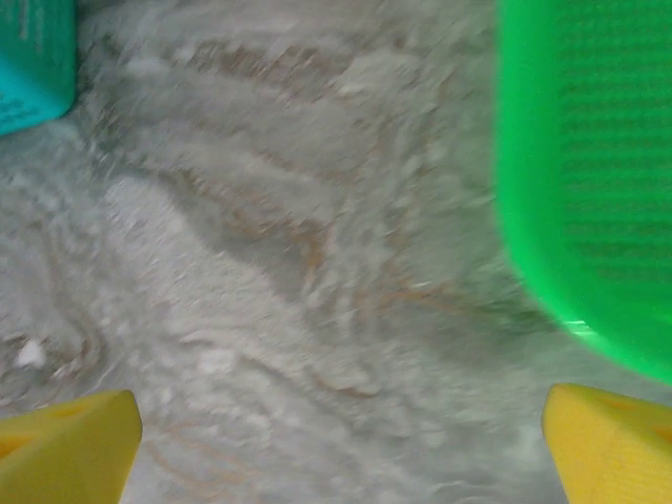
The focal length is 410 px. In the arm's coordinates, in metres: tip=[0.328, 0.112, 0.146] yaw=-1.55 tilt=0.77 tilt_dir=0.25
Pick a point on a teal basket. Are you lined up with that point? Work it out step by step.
Teal basket: pixel (38, 70)
Where the gripper would land if it went straight down: (394, 393)
Error right in the image: about -0.219 m
Error up in the image: about 0.205 m
Image right, in the arm's axes = (cos(yaw), sin(yaw)) = (cos(-1.55), sin(-1.55)) = (0.021, -1.000)
Image up, in the arm's axes = (-sin(yaw), cos(yaw)) = (1.000, 0.021)
Move = error right * image right + error up * image up = -0.219 * (0.021, -1.000) + 0.205 * (1.000, 0.021) = (0.200, 0.223) m
Target = tip + move = (0.328, 0.112) + (0.200, 0.223) = (0.528, 0.335) m
Distance to move = sqrt(0.200^2 + 0.223^2) = 0.300 m
Lined up (within 0.02 m)? 0.300 >= 0.02, so no
